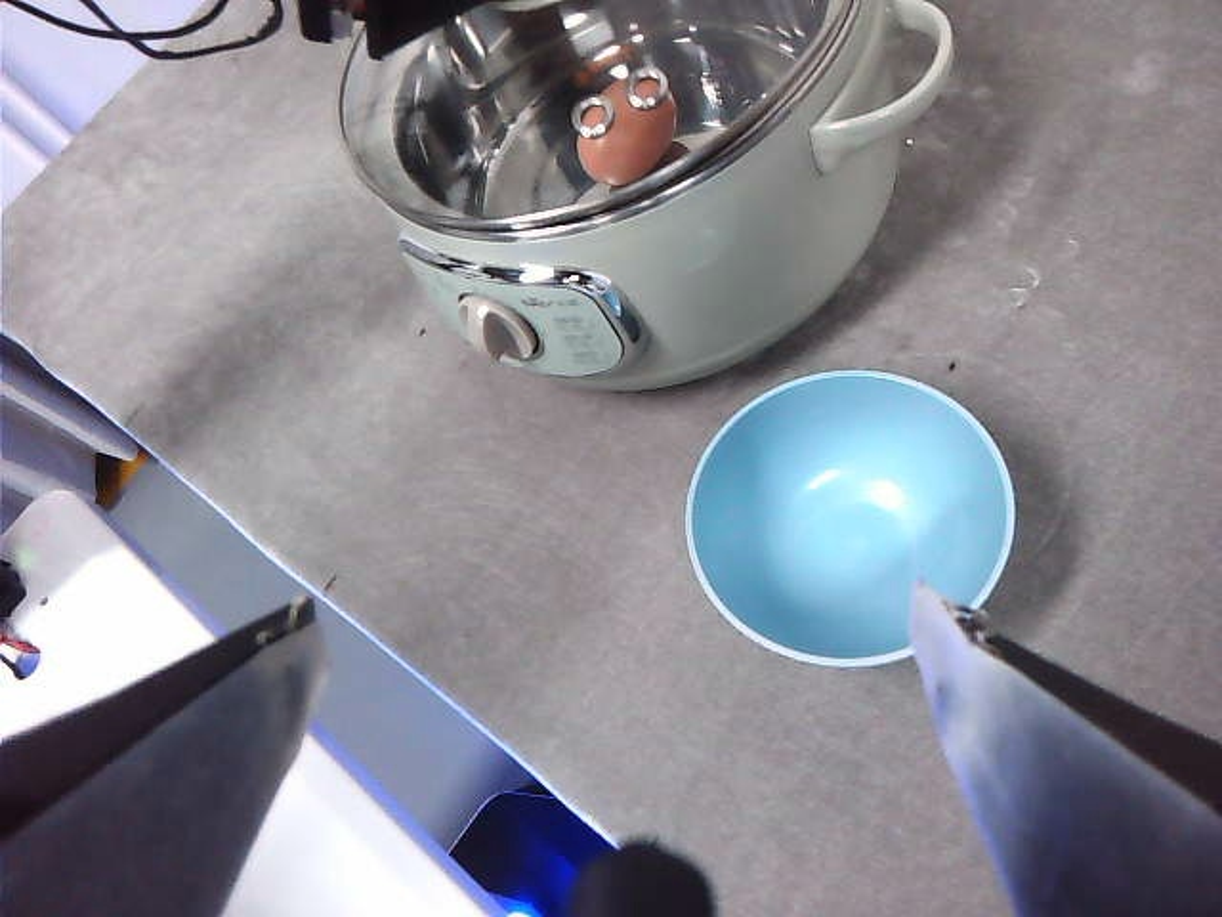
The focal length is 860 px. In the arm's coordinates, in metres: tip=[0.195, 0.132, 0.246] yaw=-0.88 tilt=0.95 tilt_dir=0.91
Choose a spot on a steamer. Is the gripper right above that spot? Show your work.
Steamer: pixel (747, 249)
Where the gripper would land: (797, 836)
Gap right in the image ~ 0.013 m (as if seen from straight overhead; perspective puts the point's pixel left of the landing spot)
Gap up in the image ~ 0.205 m
Image right, in the arm's axes = (cos(yaw), sin(yaw)) = (cos(-0.88), sin(-0.88)) = (0.637, -0.771)
Image up, in the arm's axes = (-sin(yaw), cos(yaw)) = (0.771, 0.637)
Move = gap right * image right + gap up * image up = 0.013 * (0.637, -0.771) + 0.205 * (0.771, 0.637) = (0.166, 0.121) m
Goal = tip + move = (0.195, 0.132) + (0.166, 0.121) = (0.361, 0.253) m
Distance to move = sqrt(0.166**2 + 0.121**2) = 0.205 m
Lined up (within 0.02 m)? 0.205 >= 0.02, so no
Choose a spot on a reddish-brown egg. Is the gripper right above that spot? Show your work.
Reddish-brown egg: pixel (627, 153)
Where the gripper would land: (797, 836)
Gap right in the image ~ -0.043 m
Gap up in the image ~ 0.296 m
Image right, in the arm's axes = (cos(yaw), sin(yaw)) = (cos(-0.88), sin(-0.88)) = (0.637, -0.771)
Image up, in the arm's axes = (-sin(yaw), cos(yaw)) = (0.771, 0.637)
Move = gap right * image right + gap up * image up = -0.043 * (0.637, -0.771) + 0.296 * (0.771, 0.637) = (0.201, 0.222) m
Goal = tip + move = (0.195, 0.132) + (0.201, 0.222) = (0.396, 0.354) m
Distance to move = sqrt(0.201**2 + 0.222**2) = 0.299 m
Lined up (within 0.02 m)? 0.299 >= 0.02, so no
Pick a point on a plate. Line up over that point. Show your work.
Plate: pixel (764, 554)
Where the gripper would land: (797, 836)
Gap right in the image ~ 0.000 m
Gap up in the image ~ 0.108 m
Image right, in the arm's axes = (cos(yaw), sin(yaw)) = (cos(-0.88), sin(-0.88)) = (0.637, -0.771)
Image up, in the arm's axes = (-sin(yaw), cos(yaw)) = (0.771, 0.637)
Move = gap right * image right + gap up * image up = 0.000 * (0.637, -0.771) + 0.108 * (0.771, 0.637) = (0.083, 0.069) m
Goal = tip + move = (0.195, 0.132) + (0.083, 0.069) = (0.278, 0.201) m
Distance to move = sqrt(0.083**2 + 0.069**2) = 0.108 m
Already lined up (within 0.02 m)? 0.108 >= 0.02, so no
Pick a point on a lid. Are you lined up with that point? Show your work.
Lid: pixel (497, 115)
Where the gripper would land: (797, 836)
Gap right in the image ~ -0.115 m
Gap up in the image ~ 0.349 m
Image right, in the arm's axes = (cos(yaw), sin(yaw)) = (cos(-0.88), sin(-0.88)) = (0.637, -0.771)
Image up, in the arm's axes = (-sin(yaw), cos(yaw)) = (0.771, 0.637)
Move = gap right * image right + gap up * image up = -0.115 * (0.637, -0.771) + 0.349 * (0.771, 0.637) = (0.196, 0.311) m
Goal = tip + move = (0.195, 0.132) + (0.196, 0.311) = (0.391, 0.443) m
Distance to move = sqrt(0.196**2 + 0.311**2) = 0.368 m
Lined up (within 0.02 m)? 0.368 >= 0.02, so no
